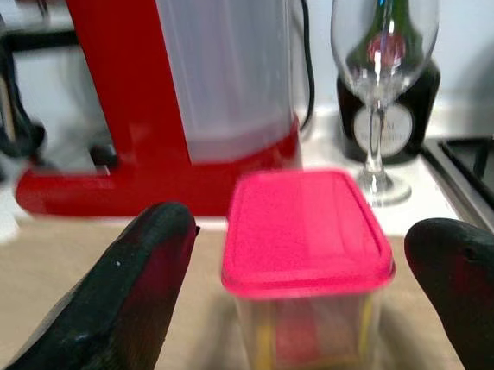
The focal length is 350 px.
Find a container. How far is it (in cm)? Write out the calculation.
Position in the image: (307, 262)
Edges: (222, 279), (391, 279)
Apparent size = 391 - 222 = 169 px
True size ≈ 5.8 cm
Distance = focal length * true size / apparent size = 350 * 5.8 / 169 = 12.0 cm
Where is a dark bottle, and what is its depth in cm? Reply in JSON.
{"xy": [408, 116], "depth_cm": 31.7}
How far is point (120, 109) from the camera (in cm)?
25.3
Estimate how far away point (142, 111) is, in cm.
25.0
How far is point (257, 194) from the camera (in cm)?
16.9
